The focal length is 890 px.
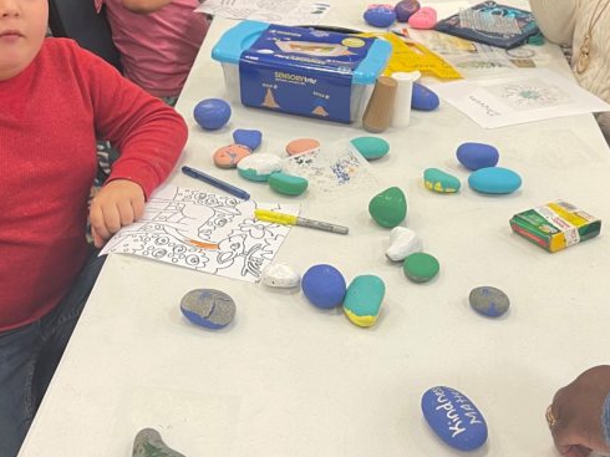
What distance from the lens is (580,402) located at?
2.98 feet

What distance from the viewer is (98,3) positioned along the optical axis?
6.57 feet

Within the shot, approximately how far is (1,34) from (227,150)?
1.29ft

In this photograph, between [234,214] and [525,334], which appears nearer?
[525,334]

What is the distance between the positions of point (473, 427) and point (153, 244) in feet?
1.65

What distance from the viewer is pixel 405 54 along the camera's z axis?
1.82m

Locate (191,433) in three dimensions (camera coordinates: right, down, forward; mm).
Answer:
(-116, 207, 922)

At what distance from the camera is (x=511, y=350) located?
1053 mm

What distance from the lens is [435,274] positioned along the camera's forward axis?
1163 millimetres

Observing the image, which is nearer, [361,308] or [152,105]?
[361,308]

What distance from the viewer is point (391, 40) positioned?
189 centimetres

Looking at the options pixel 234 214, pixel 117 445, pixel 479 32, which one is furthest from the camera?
pixel 479 32

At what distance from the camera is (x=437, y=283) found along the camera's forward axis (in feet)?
3.81

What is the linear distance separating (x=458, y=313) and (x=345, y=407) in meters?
0.22

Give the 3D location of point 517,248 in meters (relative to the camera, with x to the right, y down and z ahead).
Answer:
(0.29, 0.03, 1.23)

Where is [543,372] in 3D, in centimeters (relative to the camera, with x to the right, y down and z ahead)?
(27, 16, 102)

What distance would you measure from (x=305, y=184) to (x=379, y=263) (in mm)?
192

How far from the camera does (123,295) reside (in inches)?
43.6

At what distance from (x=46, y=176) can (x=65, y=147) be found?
0.05m

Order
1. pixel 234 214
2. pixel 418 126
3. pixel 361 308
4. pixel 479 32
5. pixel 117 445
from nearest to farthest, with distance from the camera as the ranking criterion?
pixel 117 445 → pixel 361 308 → pixel 234 214 → pixel 418 126 → pixel 479 32

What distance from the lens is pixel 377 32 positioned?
6.40 ft

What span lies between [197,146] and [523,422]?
0.73 m

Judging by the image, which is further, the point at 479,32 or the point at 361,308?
the point at 479,32
